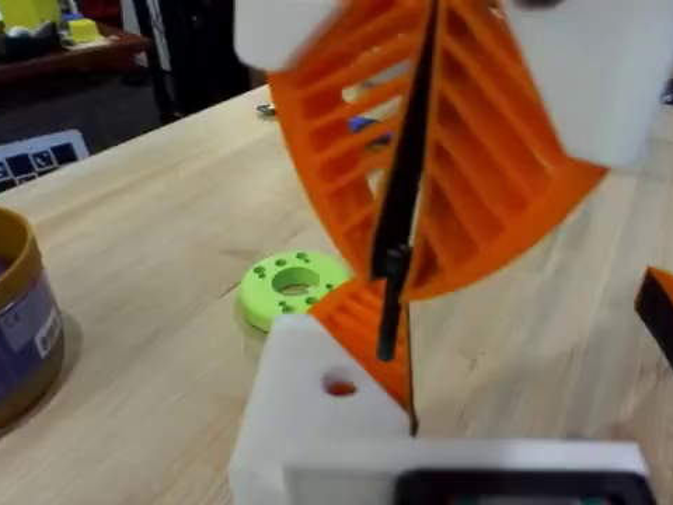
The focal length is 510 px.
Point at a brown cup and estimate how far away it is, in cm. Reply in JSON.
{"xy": [3, 323], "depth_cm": 28.7}
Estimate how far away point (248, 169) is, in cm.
61.0
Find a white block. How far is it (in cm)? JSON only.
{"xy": [311, 407], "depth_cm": 11.4}
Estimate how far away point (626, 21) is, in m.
0.093
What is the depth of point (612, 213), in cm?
56.3
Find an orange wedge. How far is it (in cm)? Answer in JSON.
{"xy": [358, 316], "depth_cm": 17.8}
